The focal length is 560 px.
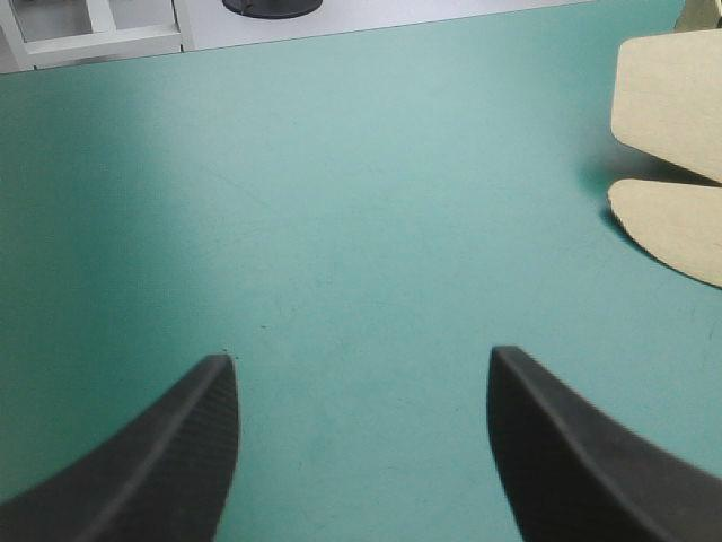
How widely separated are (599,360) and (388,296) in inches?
5.56

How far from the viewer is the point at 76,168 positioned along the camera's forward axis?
0.486 meters

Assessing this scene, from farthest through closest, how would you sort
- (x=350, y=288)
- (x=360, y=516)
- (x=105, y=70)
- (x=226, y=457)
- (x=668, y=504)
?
(x=105, y=70) > (x=350, y=288) > (x=360, y=516) > (x=226, y=457) > (x=668, y=504)

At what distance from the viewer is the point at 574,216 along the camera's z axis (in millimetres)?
456

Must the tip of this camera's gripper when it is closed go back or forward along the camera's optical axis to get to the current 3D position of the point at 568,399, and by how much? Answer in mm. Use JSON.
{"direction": "back", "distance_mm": 27}

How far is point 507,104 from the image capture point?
1.905ft

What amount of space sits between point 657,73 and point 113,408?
45.1 cm

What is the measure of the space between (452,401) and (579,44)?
53.0 centimetres

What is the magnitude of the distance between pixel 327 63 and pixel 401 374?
41.2 centimetres

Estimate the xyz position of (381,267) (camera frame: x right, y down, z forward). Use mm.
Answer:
(19, 18, 410)

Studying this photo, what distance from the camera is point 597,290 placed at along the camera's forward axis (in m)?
0.400

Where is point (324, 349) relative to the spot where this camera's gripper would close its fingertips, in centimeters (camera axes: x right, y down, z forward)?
(-2.2, 3.7, 23.7)

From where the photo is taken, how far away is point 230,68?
24.55 inches

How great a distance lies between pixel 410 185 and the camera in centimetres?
47.9

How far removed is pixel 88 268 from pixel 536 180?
36.7 cm

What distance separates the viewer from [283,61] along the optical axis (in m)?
0.638

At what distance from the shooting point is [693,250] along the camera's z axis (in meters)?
0.410

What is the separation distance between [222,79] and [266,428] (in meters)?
0.414

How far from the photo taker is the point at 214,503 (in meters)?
0.104

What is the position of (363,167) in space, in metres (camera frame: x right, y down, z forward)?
(0.006, -0.068, 0.498)

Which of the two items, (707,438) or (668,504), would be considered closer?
(668,504)

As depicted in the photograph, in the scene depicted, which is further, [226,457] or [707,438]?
[707,438]

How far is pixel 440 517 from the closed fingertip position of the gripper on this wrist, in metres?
0.203

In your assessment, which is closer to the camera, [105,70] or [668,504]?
[668,504]

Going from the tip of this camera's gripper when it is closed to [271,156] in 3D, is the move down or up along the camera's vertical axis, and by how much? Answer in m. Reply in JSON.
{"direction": "up", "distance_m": 0.111}

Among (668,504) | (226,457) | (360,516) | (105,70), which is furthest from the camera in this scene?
(105,70)

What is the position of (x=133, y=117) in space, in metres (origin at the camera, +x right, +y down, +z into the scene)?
(-0.216, -0.122, 0.546)
